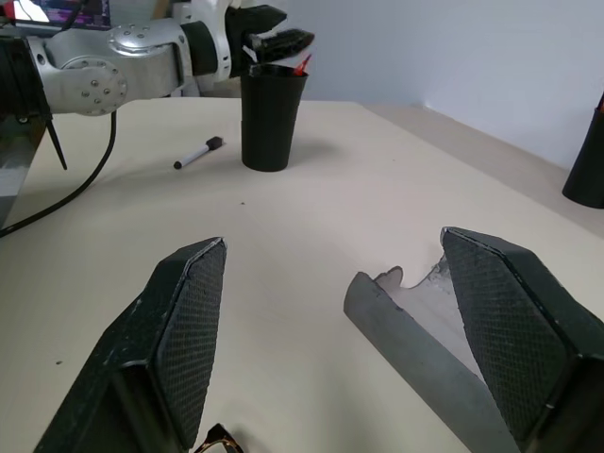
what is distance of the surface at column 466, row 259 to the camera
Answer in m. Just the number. 0.089
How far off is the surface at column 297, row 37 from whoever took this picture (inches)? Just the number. 15.6
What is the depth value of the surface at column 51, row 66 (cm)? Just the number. 28.3
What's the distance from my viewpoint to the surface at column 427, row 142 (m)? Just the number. 0.662
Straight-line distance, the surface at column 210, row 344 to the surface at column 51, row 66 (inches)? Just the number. 11.9
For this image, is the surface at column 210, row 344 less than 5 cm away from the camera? No.
